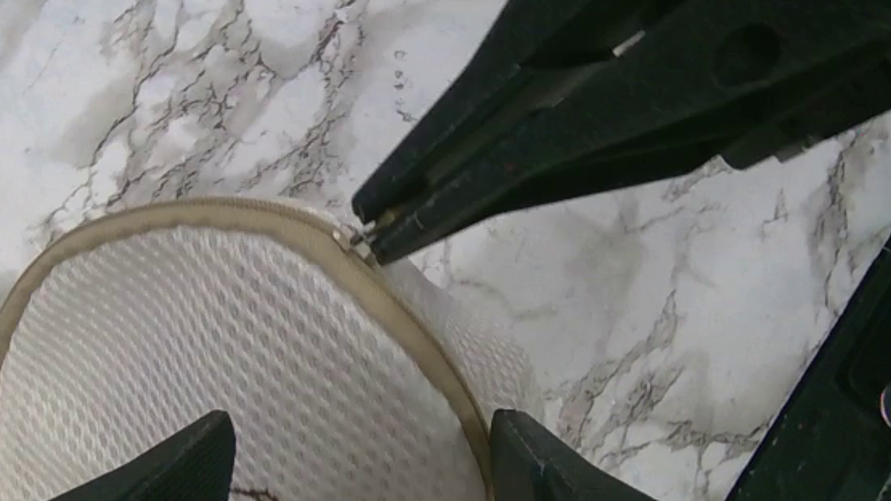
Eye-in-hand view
The remaining forward travel before the fingers are even with the laundry bag near 201,305 is 3 centimetres.
To reach the laundry bag near 201,305, the hand has to go left.
